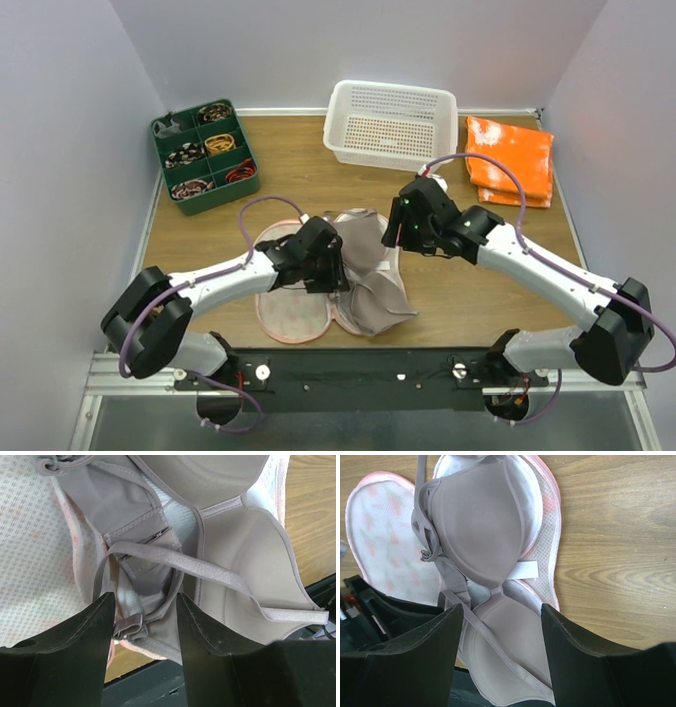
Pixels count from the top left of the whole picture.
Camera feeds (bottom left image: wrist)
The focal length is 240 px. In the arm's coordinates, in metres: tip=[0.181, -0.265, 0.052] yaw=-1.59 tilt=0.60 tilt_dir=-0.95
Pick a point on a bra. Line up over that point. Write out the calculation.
Bra: at (223, 473)
Where the gripper would land: (139, 592)
Offset right in the image: about 0.055 m
Offset up in the image: about 0.068 m
Image right, in the arm's axes = (cos(yaw), sin(yaw)) = (cos(-1.59), sin(-1.59)) = (-0.019, -1.000)
Image up, in the arm's axes = (-sin(yaw), cos(yaw)) = (1.000, -0.019)
Move = offset right * image right + offset up * image up = 0.055 * (-0.019, -1.000) + 0.068 * (1.000, -0.019) = (0.067, -0.056) m
New position = tip + move = (0.181, -0.265) + (0.067, -0.056) = (0.248, -0.321) m
Distance to move = sqrt(0.067^2 + (-0.056)^2) = 0.087 m
Lined up before moving (within 0.02 m)? 0.087 >= 0.02, so no
